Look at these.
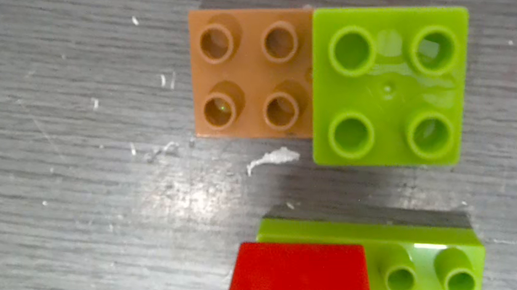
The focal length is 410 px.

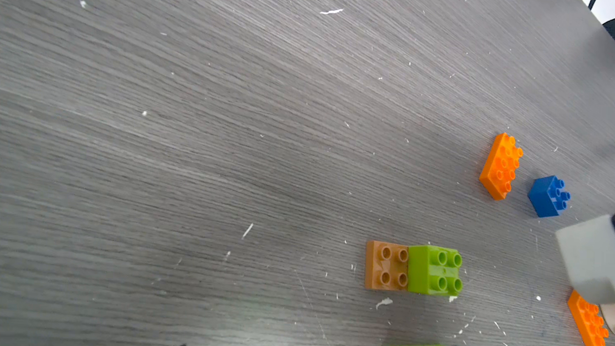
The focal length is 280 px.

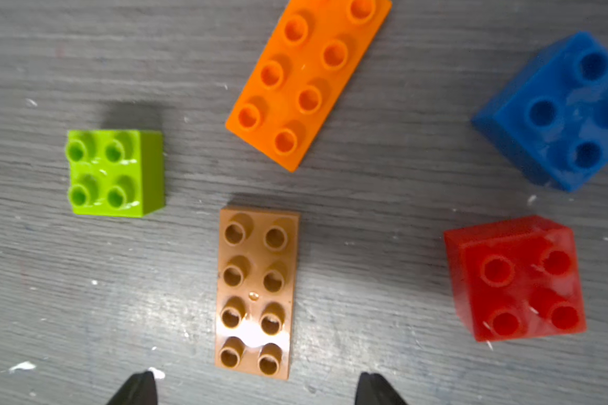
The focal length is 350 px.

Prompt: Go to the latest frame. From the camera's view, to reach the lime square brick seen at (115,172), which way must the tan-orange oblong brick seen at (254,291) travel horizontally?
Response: left

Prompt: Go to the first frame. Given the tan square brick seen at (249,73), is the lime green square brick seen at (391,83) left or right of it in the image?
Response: right

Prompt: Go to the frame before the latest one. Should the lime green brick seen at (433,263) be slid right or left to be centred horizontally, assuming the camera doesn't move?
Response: left

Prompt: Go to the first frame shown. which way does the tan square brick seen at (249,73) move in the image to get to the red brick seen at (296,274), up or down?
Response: down

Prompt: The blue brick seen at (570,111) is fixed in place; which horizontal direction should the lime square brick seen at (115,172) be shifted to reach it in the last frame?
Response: right

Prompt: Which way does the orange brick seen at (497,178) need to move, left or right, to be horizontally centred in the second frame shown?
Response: left

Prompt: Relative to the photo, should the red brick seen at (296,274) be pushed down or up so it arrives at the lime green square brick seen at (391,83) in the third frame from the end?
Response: up

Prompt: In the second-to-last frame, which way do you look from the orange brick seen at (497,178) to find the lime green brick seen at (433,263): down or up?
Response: down

